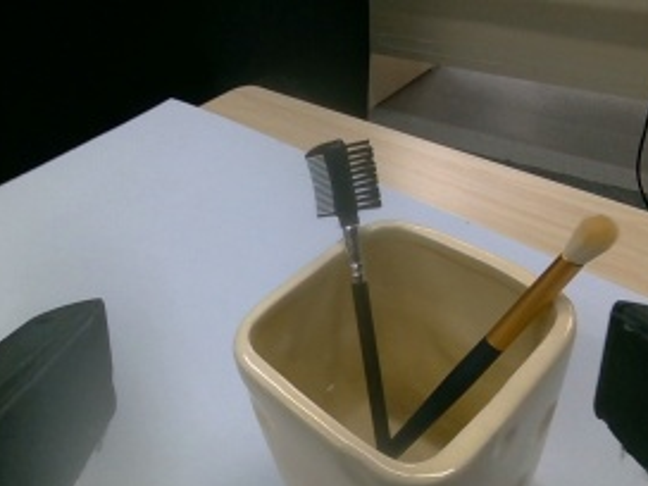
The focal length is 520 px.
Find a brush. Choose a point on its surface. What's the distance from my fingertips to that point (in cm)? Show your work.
Where the fingertips would meet: pixel (347, 314), depth ≈ 11.2 cm
Brush: pixel (592, 237), depth ≈ 13.6 cm
Ahead = object depth − fingertip depth = 13.6 − 11.2 = 2.4 cm
Right of the fingertips ≈ 6.6 cm
Down from the fingertips ≈ -1.9 cm
Straight-line distance = √(ahead² + right² + down²) = √(2.4² + 6.6² + (-1.9)²) = 7.3 cm
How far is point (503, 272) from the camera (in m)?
0.163
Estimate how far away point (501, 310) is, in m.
0.174
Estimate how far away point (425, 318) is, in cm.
20.5
